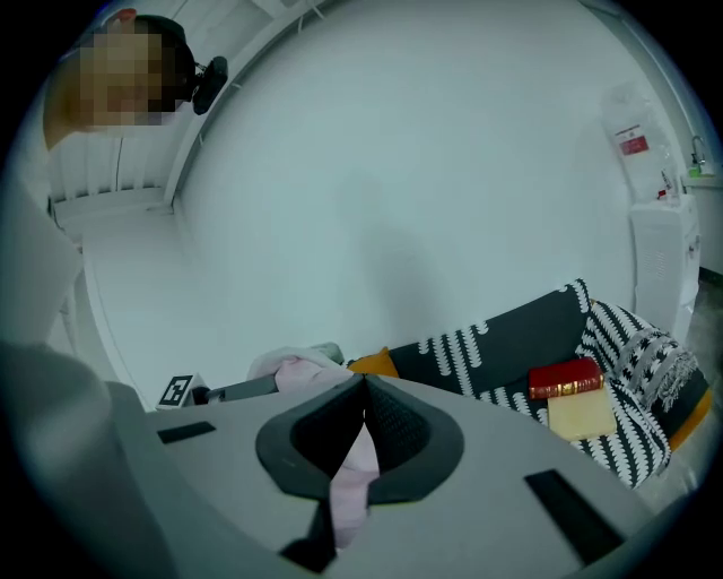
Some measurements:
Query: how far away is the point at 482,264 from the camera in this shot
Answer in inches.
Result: About 22.5in
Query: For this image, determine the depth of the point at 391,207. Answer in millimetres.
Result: About 640mm
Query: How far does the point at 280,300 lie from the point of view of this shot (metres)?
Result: About 0.975m
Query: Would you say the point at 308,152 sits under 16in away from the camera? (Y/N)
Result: N
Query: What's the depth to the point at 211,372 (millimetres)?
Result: About 1228mm
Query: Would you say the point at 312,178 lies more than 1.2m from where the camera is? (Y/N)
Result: N
